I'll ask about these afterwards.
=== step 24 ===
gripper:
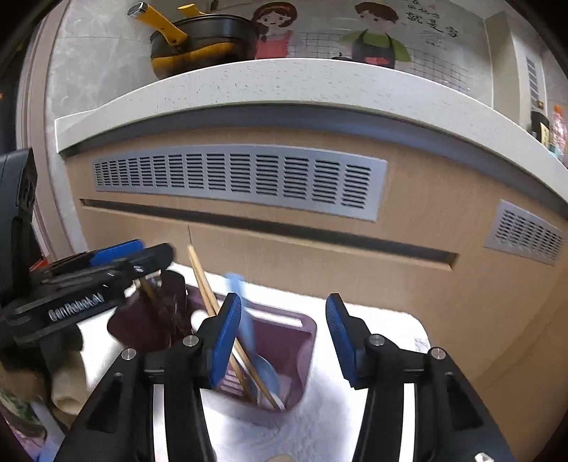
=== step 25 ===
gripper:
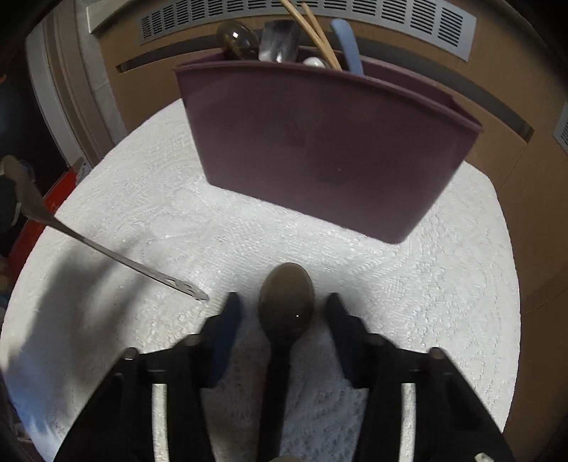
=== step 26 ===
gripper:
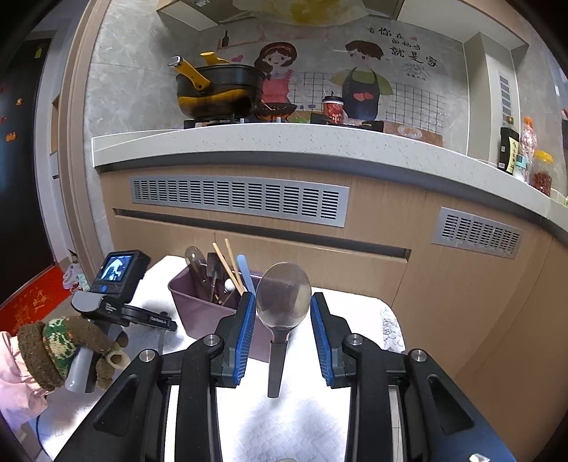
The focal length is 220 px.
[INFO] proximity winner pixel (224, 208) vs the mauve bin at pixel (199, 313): the mauve bin at pixel (199, 313)
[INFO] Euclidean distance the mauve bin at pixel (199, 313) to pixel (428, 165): 0.435m
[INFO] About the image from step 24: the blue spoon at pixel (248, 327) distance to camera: 0.183m
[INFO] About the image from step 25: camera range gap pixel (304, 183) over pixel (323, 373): 0.033m
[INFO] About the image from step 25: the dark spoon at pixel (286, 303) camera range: 0.119m
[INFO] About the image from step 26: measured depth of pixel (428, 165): 0.297m
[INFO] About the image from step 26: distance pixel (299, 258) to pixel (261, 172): 0.193m
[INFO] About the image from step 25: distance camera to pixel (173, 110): 0.282m
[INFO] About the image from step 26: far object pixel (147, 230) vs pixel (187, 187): pixel (147, 230)
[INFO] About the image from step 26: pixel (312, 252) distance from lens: 0.452m
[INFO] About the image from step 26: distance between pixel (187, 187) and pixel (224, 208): 0.112m
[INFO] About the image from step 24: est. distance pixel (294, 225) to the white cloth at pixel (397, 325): 0.224m
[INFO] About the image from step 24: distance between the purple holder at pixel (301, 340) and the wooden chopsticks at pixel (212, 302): 0.085m
